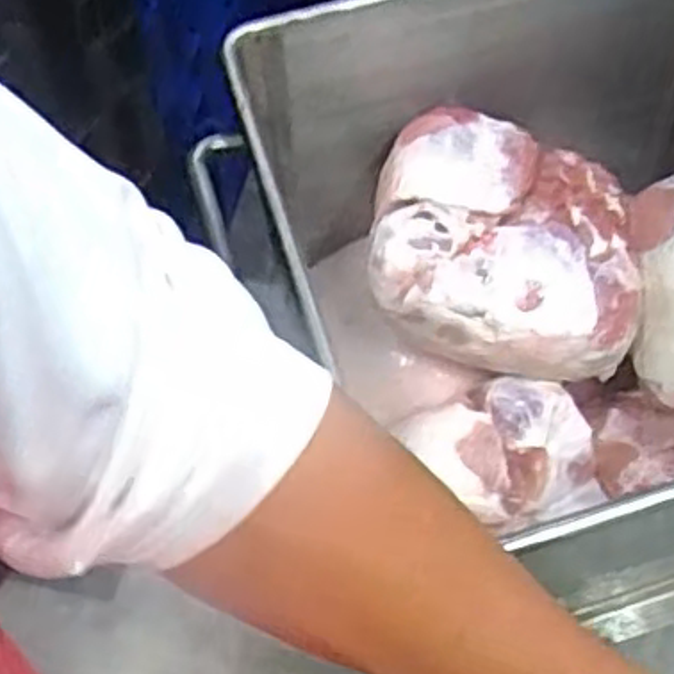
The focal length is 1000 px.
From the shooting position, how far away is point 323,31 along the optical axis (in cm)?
111.0

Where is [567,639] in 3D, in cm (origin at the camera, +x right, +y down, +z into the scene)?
(9.0, 11.7, 37.3)

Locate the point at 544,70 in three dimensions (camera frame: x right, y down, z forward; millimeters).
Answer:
(241, -303, 1192)

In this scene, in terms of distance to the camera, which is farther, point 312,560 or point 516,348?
point 516,348

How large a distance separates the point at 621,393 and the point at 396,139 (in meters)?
0.40

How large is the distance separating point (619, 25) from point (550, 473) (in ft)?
1.69

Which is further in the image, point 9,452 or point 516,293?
point 516,293

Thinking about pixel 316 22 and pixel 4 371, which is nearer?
pixel 4 371

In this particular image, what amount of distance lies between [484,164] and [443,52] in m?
0.13

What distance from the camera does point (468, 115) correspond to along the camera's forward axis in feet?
3.88

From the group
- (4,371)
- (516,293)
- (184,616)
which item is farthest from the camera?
(184,616)

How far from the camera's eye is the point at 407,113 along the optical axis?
1209 millimetres

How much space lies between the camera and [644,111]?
4.162 ft

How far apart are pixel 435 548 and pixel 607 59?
3.230 ft

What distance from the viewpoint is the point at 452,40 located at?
112.9 cm

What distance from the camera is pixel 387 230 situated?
1.09 meters

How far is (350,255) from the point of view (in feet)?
4.24

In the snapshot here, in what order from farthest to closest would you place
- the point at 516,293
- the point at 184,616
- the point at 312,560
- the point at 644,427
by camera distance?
the point at 184,616, the point at 644,427, the point at 516,293, the point at 312,560

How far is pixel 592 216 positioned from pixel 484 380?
22.2 centimetres

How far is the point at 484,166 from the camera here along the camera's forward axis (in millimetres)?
1127

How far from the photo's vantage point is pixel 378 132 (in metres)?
1.23

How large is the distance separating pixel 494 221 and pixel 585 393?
0.883 feet

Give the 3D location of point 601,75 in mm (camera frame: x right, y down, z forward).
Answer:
(315, -305, 1218)
